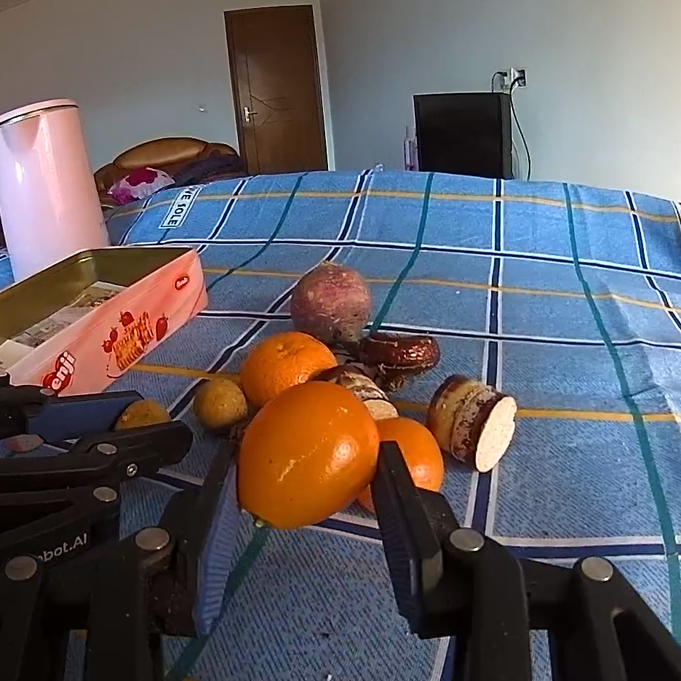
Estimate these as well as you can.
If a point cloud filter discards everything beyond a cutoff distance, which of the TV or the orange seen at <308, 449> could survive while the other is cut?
The orange.

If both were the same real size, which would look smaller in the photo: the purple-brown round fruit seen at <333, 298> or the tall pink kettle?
The tall pink kettle.

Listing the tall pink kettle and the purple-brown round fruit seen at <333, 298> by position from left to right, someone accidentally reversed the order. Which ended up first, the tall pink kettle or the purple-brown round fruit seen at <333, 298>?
The purple-brown round fruit.

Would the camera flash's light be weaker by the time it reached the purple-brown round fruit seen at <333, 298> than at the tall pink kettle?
No.

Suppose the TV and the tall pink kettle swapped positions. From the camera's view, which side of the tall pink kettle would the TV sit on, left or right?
Left.

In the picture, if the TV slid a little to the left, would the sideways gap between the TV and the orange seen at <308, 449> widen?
No.

